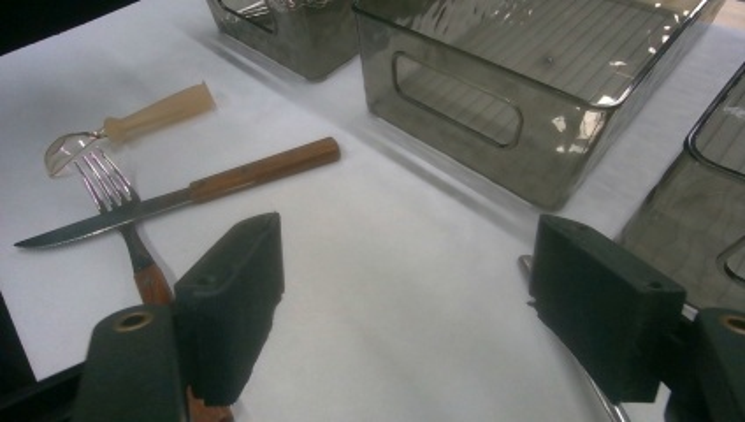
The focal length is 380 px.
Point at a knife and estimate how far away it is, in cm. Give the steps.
Location: (306, 157)
Opposite edges: (36, 247), (337, 147)
Apparent size = sqrt((337 - 36)**2 + (247 - 147)**2) = 317 px
True size ~ 19.3 cm
Distance = focal length * true size / apparent size = 380 * 19.3 / 317 = 23.1 cm
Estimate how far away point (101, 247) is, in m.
0.229
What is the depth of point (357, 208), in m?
0.231
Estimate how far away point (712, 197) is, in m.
0.140
